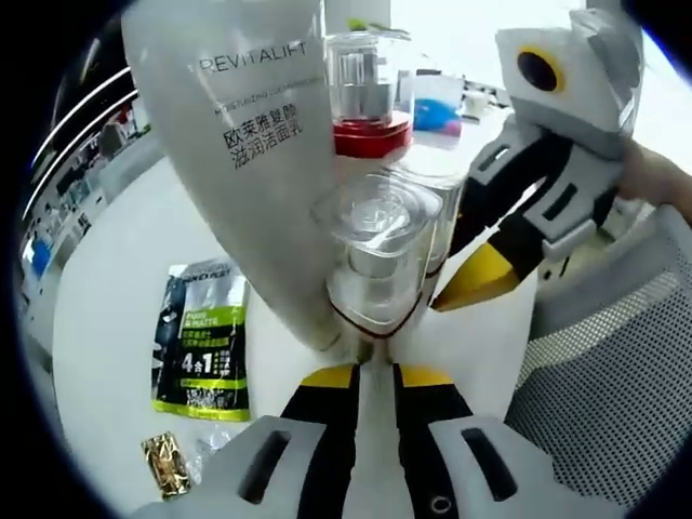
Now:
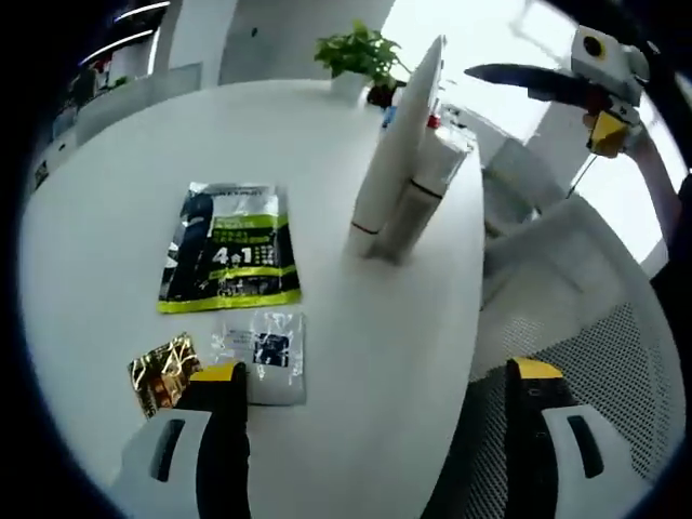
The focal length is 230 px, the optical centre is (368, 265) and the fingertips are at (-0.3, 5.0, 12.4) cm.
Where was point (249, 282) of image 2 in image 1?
[209, 395]
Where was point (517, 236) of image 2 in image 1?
[593, 270]
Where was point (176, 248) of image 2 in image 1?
[159, 347]
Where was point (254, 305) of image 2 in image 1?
[214, 418]
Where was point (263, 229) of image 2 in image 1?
[224, 328]
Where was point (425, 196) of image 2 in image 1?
[359, 331]
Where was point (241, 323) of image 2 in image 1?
[205, 435]
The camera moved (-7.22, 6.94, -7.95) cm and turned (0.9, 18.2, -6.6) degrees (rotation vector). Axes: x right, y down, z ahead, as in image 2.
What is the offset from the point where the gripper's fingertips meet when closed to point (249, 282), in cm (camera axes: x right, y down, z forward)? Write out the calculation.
Same point in image 1: (209, 395)
Lens distortion: too large to triangulate
Depth: about 15.3 cm
Right of the camera: about -8.8 cm
Down from the camera: about 1.3 cm
Offset = (right, down, depth) - fingertips = (-8.8, 1.3, 15.3) - (-0.3, 5.0, 12.4) = (-8.5, -3.7, 2.9) cm
Would the fingertips close on that exact spot? no
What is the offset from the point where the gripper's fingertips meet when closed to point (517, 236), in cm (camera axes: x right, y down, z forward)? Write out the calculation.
Same point in image 1: (593, 270)
Lens distortion: too large to triangulate
Depth: about 25.8 cm
Right of the camera: about 19.8 cm
Down from the camera: about -3.9 cm
Offset = (right, down, depth) - fingertips = (19.8, -3.9, 25.8) - (-0.3, 5.0, 12.4) = (20.1, -8.9, 13.4) cm
Would the fingertips close on that exact spot? no
